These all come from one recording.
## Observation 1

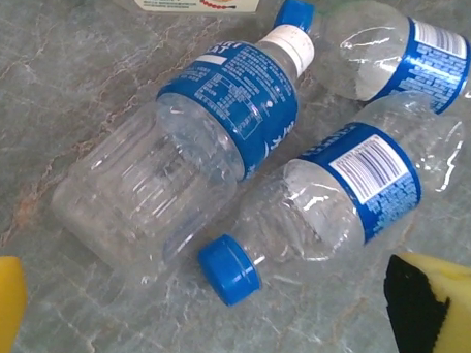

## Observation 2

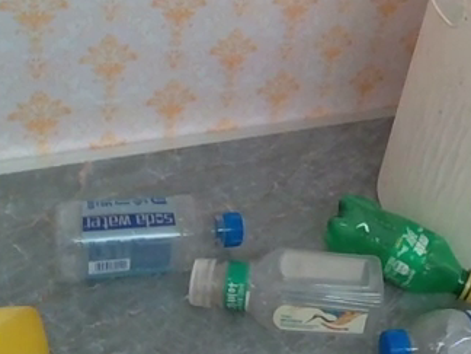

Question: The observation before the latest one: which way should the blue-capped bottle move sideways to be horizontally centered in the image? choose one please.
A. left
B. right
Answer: A

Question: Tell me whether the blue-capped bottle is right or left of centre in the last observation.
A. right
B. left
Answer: B

